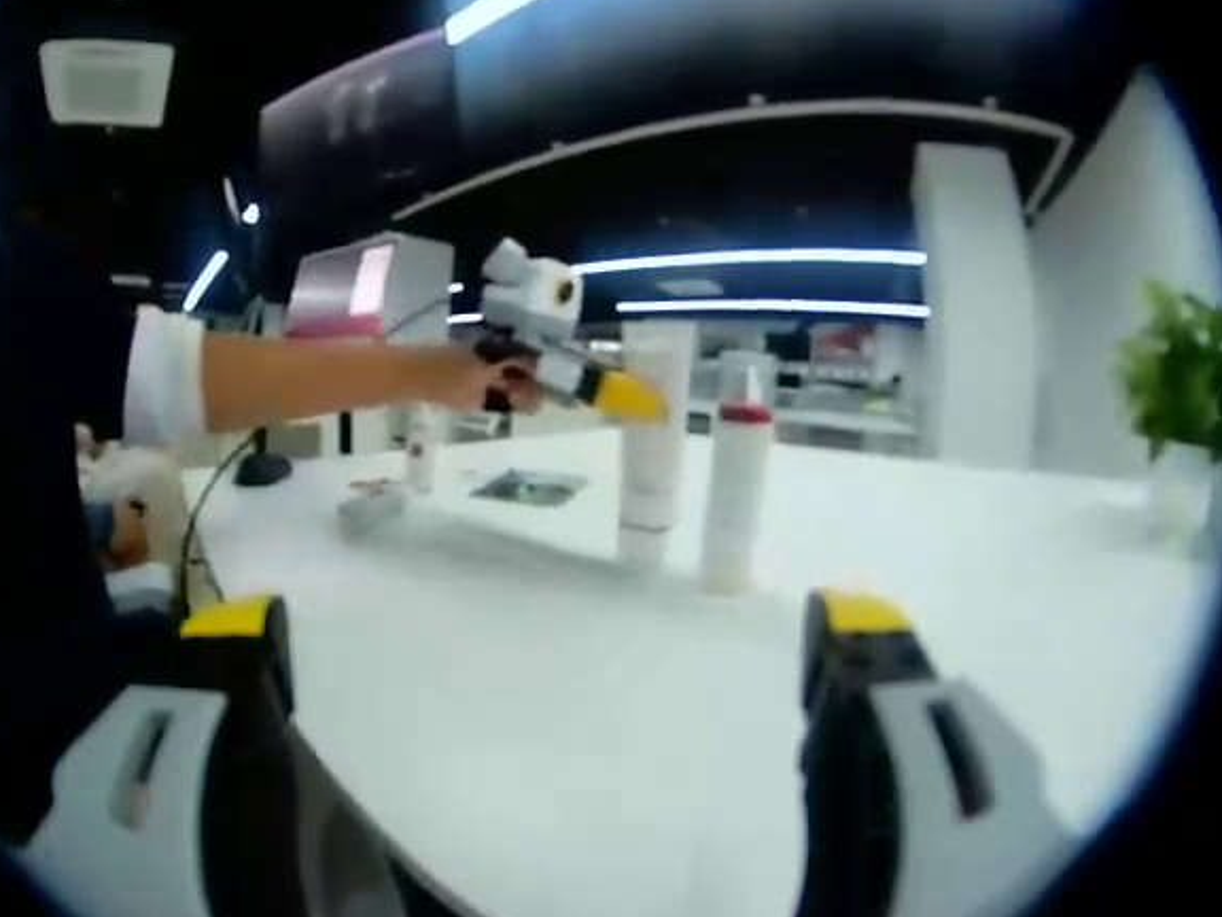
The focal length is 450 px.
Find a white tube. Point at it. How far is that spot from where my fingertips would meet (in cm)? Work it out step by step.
Where the fingertips would meet: at (585, 589), depth ~ 12.8 cm
White tube: at (654, 438), depth ~ 31.5 cm
Ahead = object depth - fingertip depth = 31.5 - 12.8 = 18.7 cm
Right of the fingertips ~ 6.5 cm
Down from the fingertips ~ -3.3 cm
Total distance = sqrt(ahead**2 + right**2 + down**2) = sqrt(18.7**2 + 6.5**2 + (-3.3)**2) = 20.1 cm
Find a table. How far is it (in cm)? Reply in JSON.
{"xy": [575, 693], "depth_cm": 17.7}
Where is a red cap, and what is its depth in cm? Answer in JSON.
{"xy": [745, 414], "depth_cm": 27.3}
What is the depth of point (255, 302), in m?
1.33
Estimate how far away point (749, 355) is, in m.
0.28
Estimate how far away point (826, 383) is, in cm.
467.8
